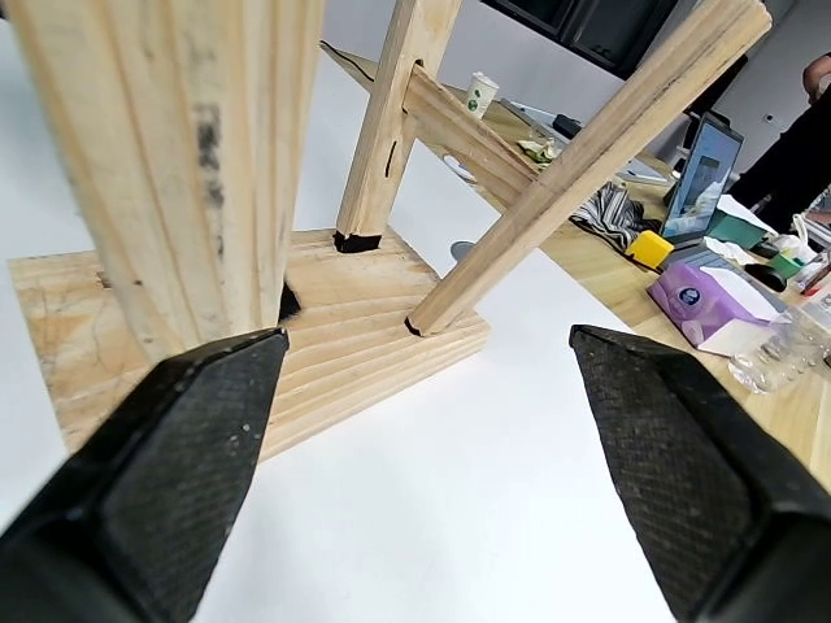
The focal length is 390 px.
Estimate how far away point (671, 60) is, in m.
0.14
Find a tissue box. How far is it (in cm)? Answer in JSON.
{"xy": [699, 305], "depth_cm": 50.8}
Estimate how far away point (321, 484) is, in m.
0.19
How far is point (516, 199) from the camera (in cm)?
20.6
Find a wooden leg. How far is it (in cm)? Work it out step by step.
Pixel: (422, 22)
Endpoints: (366, 114), (413, 129)
Apparent span = √((413 - 366)² + (129 - 114)²) = 49 px
Real span ≈ 3.1 cm
Distance from the camera = focal length × real span / apparent span = 390 × 3.1 / 49 = 24.7 cm
